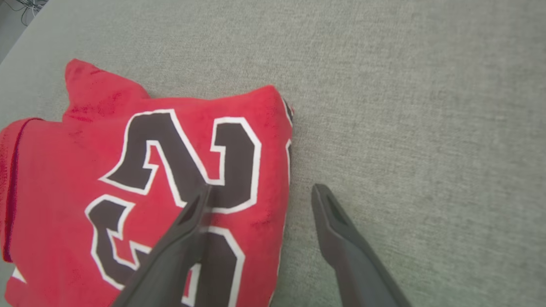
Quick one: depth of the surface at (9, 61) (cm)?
The surface at (9, 61) sits about 33.1 centimetres away.
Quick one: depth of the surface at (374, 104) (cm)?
The surface at (374, 104) sits about 12.4 centimetres away.
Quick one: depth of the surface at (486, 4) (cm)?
The surface at (486, 4) sits about 13.3 centimetres away.
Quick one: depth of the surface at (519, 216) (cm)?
The surface at (519, 216) sits about 9.1 centimetres away.
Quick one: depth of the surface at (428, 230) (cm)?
The surface at (428, 230) sits about 9.7 centimetres away.
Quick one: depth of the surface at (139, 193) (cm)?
The surface at (139, 193) sits about 11.1 centimetres away.
